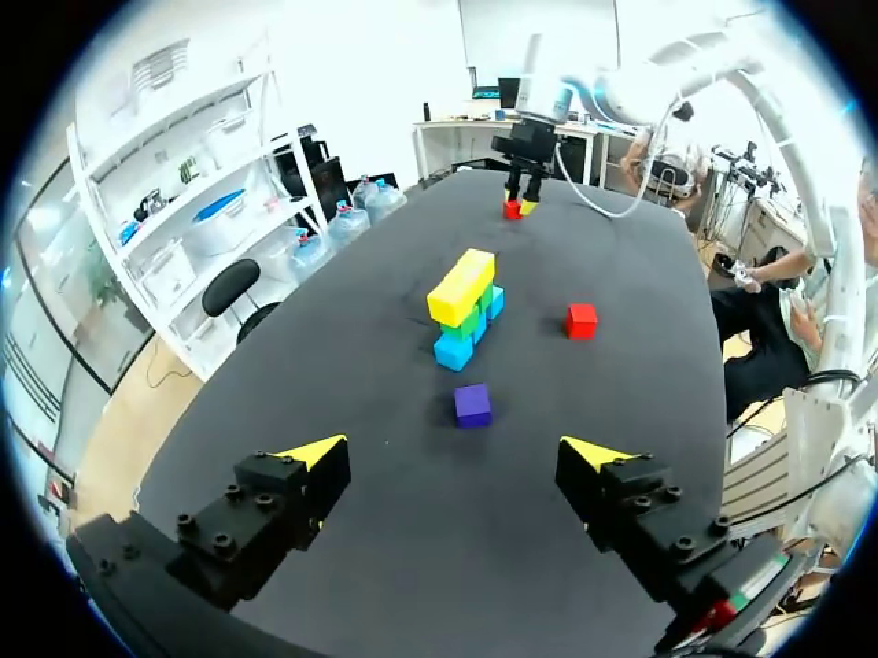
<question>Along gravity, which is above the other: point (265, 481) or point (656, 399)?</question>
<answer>point (265, 481)</answer>
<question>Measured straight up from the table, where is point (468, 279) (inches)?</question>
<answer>3.5</answer>
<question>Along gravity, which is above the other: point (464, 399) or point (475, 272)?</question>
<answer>point (475, 272)</answer>
